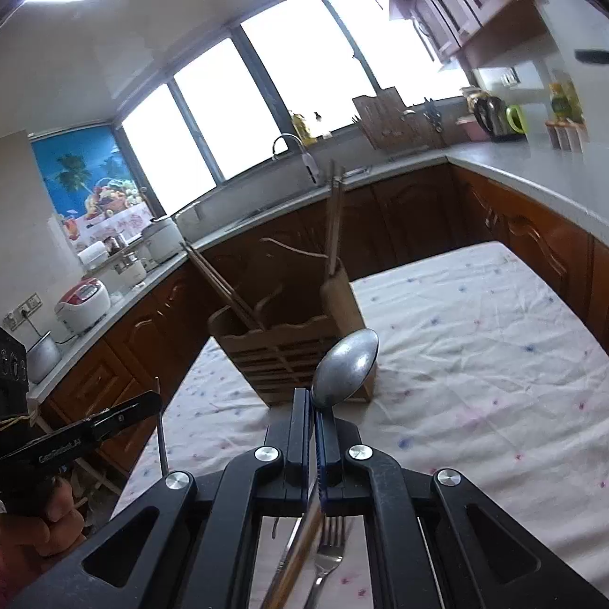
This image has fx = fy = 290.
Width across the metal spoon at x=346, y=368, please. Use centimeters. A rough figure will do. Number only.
2

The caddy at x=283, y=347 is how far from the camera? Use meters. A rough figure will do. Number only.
0.27

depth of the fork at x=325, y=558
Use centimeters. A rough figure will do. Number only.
16

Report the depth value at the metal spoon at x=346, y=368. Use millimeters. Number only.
101

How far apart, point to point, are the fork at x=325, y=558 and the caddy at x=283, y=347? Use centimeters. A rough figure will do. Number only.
19

